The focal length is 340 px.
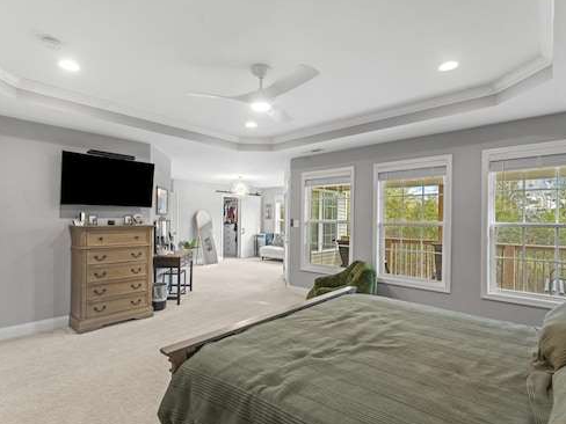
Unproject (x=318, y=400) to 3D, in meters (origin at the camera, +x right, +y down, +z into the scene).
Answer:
(0.12, 0.67, 1.20)

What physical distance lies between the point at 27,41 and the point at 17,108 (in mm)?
1231

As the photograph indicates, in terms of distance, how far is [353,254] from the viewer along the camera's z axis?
197 inches

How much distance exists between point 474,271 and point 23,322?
506 cm

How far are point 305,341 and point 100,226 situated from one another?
3.09 metres

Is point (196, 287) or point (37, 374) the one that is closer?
point (37, 374)

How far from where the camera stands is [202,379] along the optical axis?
57.1 inches

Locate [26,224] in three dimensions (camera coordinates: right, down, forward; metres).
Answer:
(-2.85, 0.14, 3.66)

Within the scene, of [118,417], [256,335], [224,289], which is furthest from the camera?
[224,289]

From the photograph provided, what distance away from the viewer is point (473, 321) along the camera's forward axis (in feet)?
7.03

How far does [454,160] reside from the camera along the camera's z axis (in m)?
4.05

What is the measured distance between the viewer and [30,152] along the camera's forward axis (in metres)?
3.69

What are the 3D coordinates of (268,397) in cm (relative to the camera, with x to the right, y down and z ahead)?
(-5, 69, 123)

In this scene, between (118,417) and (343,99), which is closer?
(118,417)

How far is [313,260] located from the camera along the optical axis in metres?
5.75

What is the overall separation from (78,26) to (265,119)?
2.40 metres

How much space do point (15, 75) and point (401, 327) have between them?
12.2 ft

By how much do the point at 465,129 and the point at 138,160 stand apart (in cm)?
419

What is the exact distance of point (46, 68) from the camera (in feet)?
9.13

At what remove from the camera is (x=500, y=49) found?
2487 millimetres

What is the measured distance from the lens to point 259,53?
2529 millimetres

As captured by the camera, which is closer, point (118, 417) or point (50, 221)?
point (118, 417)

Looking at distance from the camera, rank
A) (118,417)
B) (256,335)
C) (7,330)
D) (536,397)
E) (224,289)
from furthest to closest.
(224,289) → (7,330) → (118,417) → (256,335) → (536,397)
